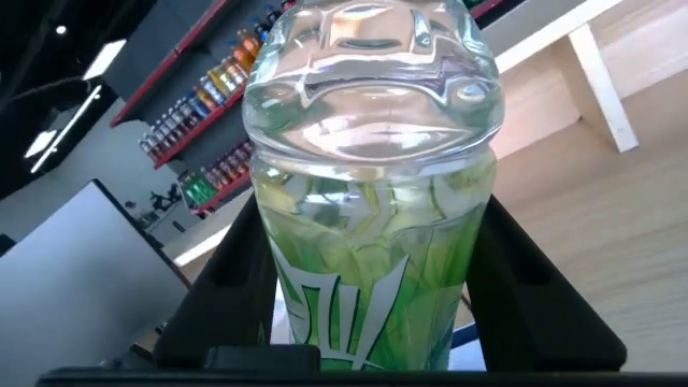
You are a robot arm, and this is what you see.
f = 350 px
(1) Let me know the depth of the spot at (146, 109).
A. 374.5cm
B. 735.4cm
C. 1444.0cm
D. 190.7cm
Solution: D. 190.7cm
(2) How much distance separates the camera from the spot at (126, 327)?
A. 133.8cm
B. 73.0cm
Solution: B. 73.0cm
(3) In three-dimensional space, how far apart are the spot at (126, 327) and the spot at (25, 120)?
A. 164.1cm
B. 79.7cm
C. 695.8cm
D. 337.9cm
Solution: D. 337.9cm
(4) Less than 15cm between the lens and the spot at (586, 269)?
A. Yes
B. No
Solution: B. No
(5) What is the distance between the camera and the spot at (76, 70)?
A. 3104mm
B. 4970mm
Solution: A. 3104mm
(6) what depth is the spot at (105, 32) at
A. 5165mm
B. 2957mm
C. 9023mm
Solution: B. 2957mm
